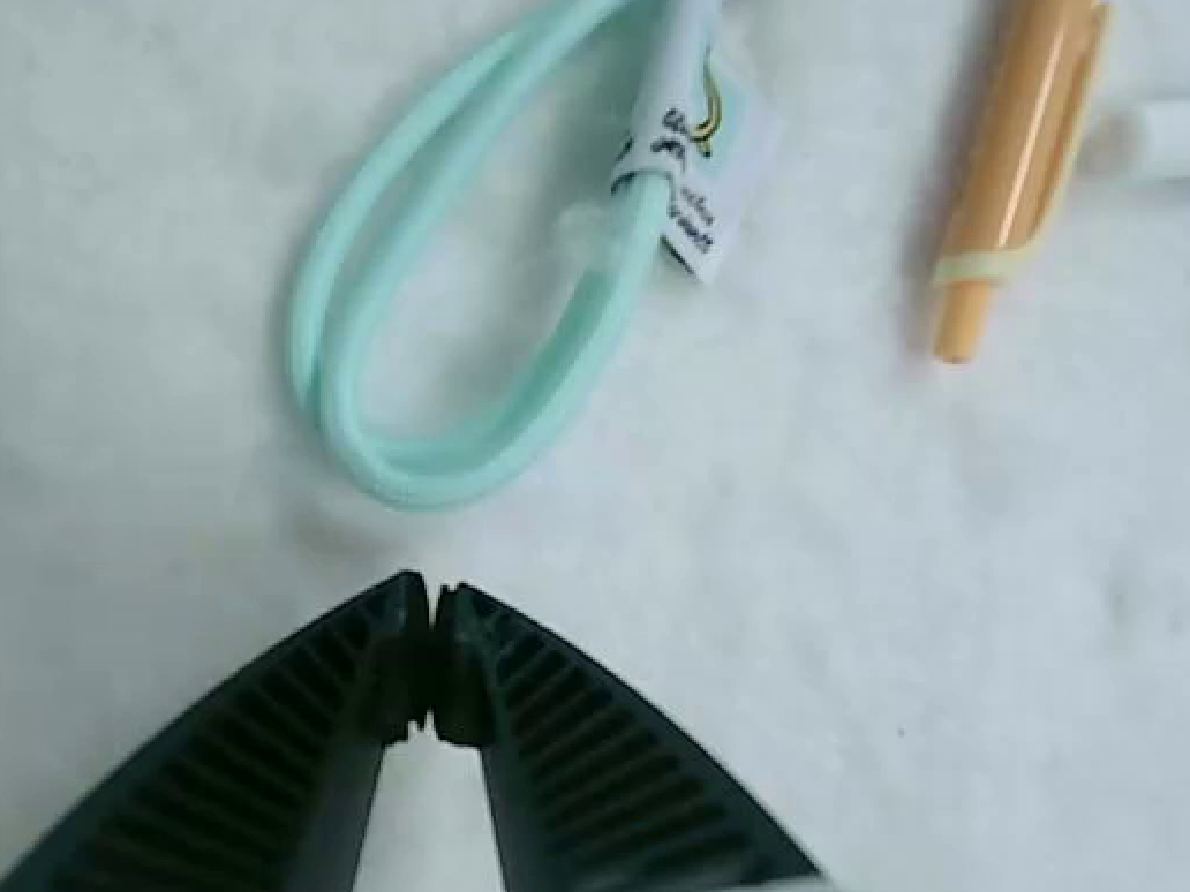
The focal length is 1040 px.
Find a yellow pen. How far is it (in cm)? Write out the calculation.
Location: (1013, 139)
Endpoints: (968, 132), (1072, 160)
Span in pixels = sqrt((1072 - 968)**2 + (160 - 132)**2) = 108 px
True span ~ 1.7 cm
Depth = focal length * true span / span in pixels = 1040 * 1.7 / 108 = 16.4 cm
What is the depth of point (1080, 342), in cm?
17.3
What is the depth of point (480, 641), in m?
0.120
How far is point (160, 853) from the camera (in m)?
0.090
